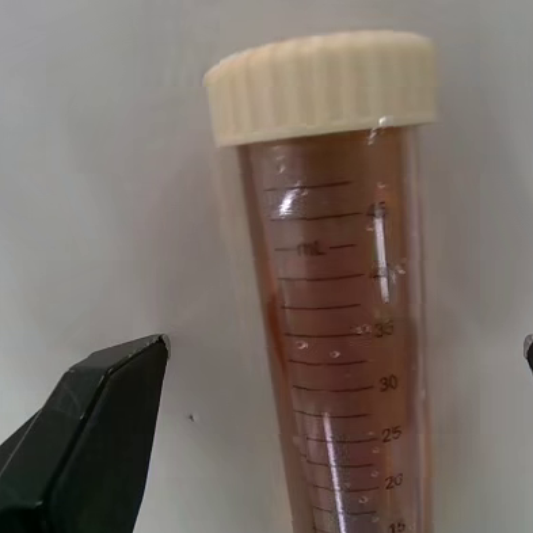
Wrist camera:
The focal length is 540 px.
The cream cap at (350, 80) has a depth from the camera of 7.2 cm.
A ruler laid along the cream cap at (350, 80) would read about 3.4 cm.
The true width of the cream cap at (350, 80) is 1.2 cm.
